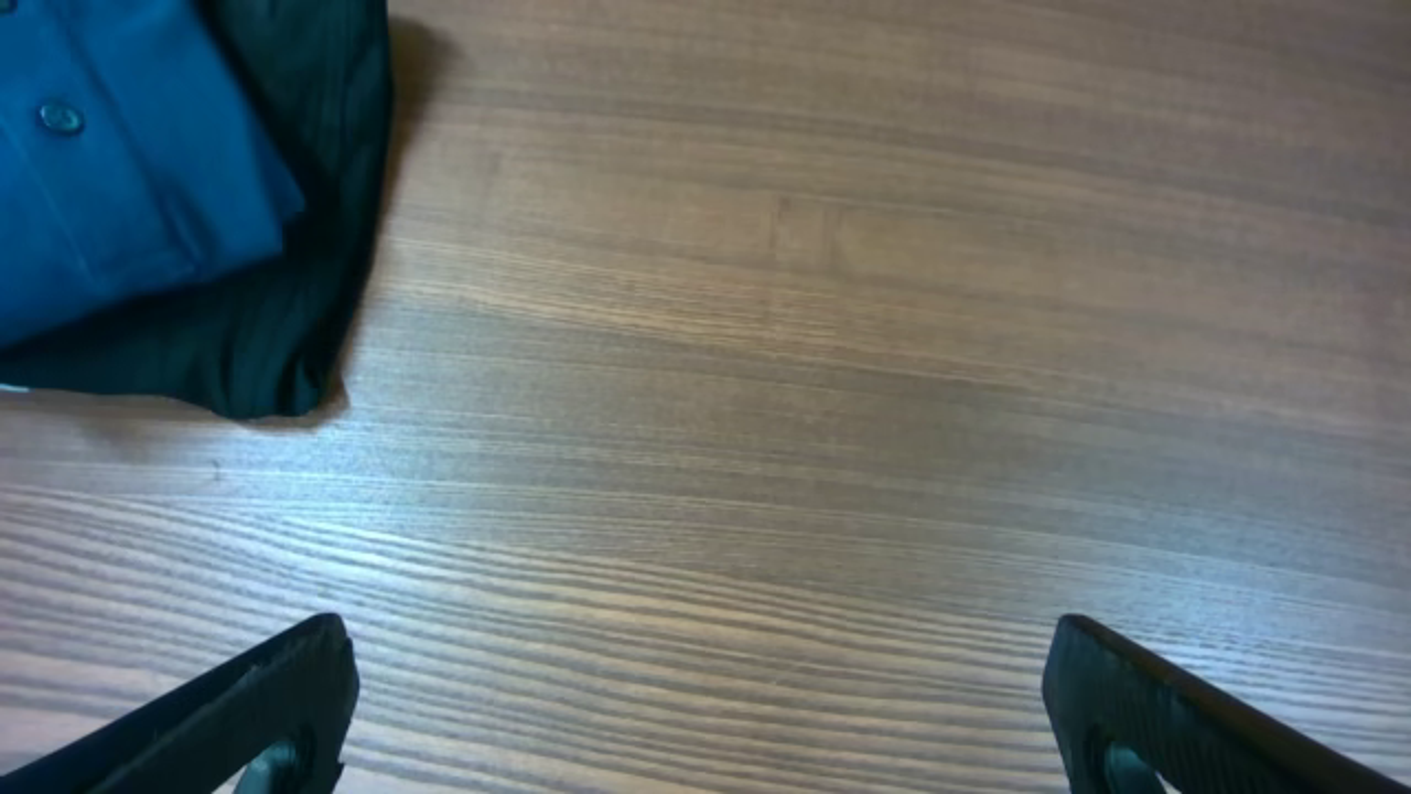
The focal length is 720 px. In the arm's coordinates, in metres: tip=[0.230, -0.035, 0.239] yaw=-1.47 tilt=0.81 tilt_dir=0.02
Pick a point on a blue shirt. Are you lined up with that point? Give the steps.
Blue shirt: pixel (122, 153)
Spot straight below the gripper: (653, 657)
Gap right in the image ≈ -0.221 m
Gap up in the image ≈ 0.185 m
Image right, in the arm's axes = (cos(yaw), sin(yaw)) = (cos(-1.47), sin(-1.47)) = (0.101, -0.995)
Image up, in the arm's axes = (-sin(yaw), cos(yaw)) = (0.995, 0.101)
Move = gap right × image right + gap up × image up = -0.221 × (0.101, -0.995) + 0.185 × (0.995, 0.101) = (0.162, 0.239) m
Goal = tip + move = (0.230, -0.035) + (0.162, 0.239) = (0.392, 0.204) m
Length of the move = √(0.162² + 0.239²) = 0.289 m
Lined up (within 0.02 m)? 0.289 ≥ 0.02, so no
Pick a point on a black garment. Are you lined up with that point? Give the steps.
Black garment: pixel (309, 243)
Spot straight below the gripper: (653, 657)
Gap right in the image ≈ -0.176 m
Gap up in the image ≈ 0.188 m
Image right, in the arm's axes = (cos(yaw), sin(yaw)) = (cos(-1.47), sin(-1.47)) = (0.101, -0.995)
Image up, in the arm's axes = (-sin(yaw), cos(yaw)) = (0.995, 0.101)
Move = gap right × image right + gap up × image up = -0.176 × (0.101, -0.995) + 0.188 × (0.995, 0.101) = (0.169, 0.194) m
Goal = tip + move = (0.230, -0.035) + (0.169, 0.194) = (0.399, 0.159) m
Length of the move = √(0.169² + 0.194²) = 0.257 m
Lined up (within 0.02 m)? 0.257 ≥ 0.02, so no
